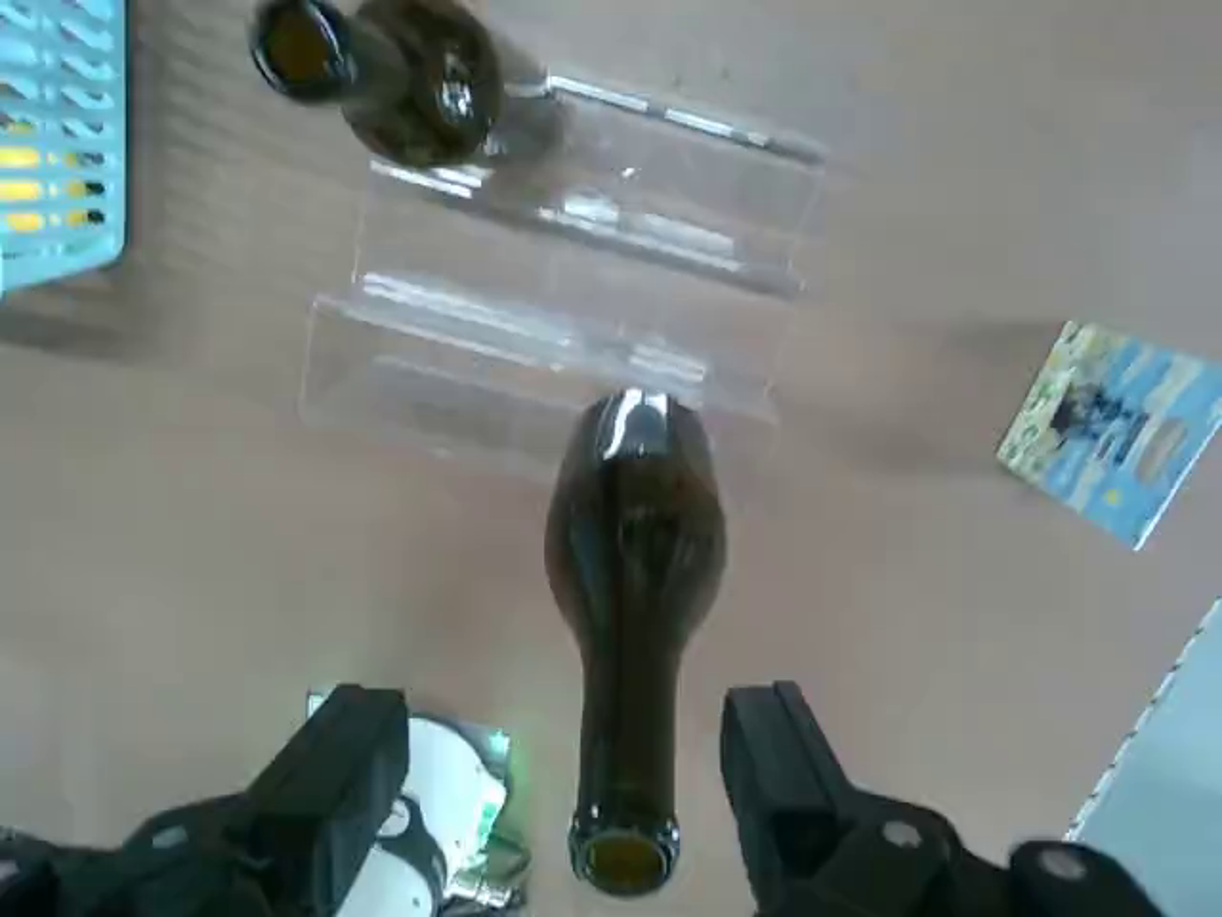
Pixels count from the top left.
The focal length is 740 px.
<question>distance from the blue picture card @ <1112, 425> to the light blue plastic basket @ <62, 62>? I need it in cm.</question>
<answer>roughly 72.7cm</answer>
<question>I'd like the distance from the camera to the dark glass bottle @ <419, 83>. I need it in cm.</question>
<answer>roughly 28.2cm</answer>
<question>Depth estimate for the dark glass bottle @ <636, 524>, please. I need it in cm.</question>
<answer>roughly 30.7cm</answer>
